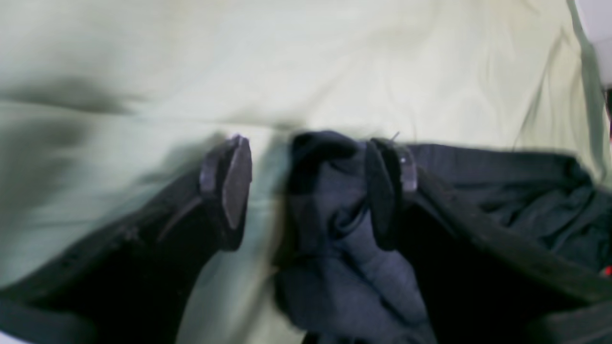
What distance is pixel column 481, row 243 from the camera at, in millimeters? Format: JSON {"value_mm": 57}
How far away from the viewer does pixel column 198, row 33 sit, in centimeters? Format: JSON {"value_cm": 13.9}
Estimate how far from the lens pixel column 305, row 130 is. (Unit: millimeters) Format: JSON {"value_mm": 165}
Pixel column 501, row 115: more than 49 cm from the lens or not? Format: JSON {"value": false}
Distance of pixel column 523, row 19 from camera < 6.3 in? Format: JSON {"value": false}
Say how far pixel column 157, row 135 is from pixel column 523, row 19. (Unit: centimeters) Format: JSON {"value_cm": 42.4}
